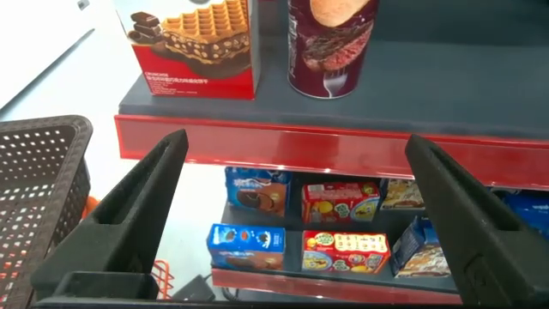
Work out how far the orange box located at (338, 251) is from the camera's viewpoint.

469 mm

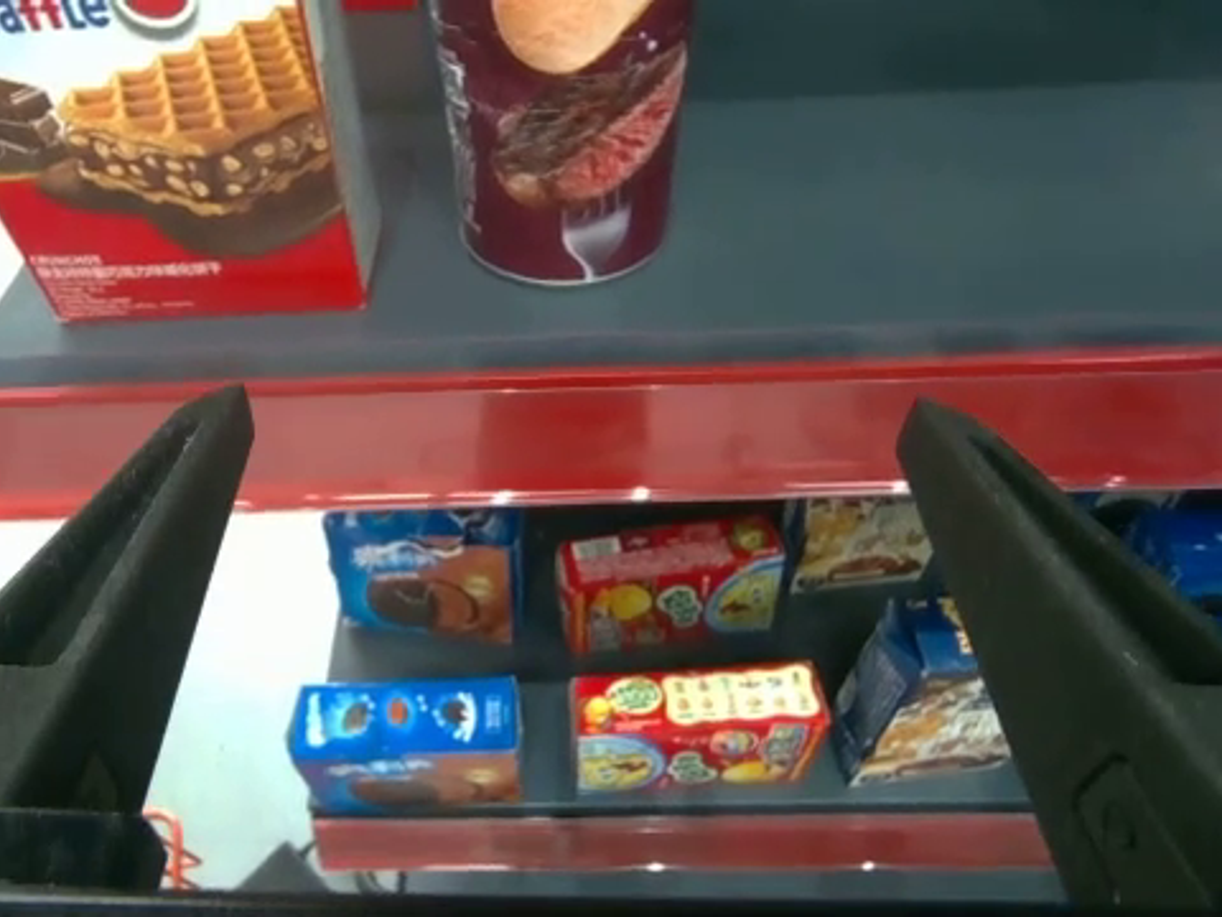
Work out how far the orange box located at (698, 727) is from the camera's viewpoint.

472 mm

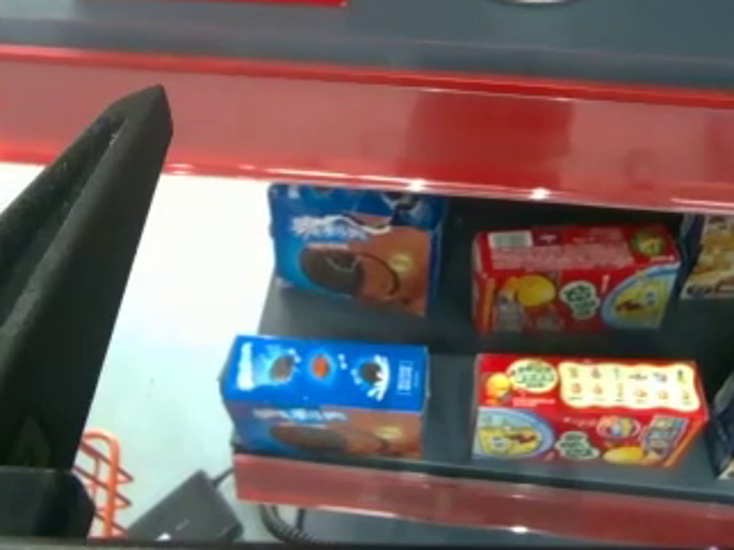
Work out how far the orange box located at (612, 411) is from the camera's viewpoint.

468 mm

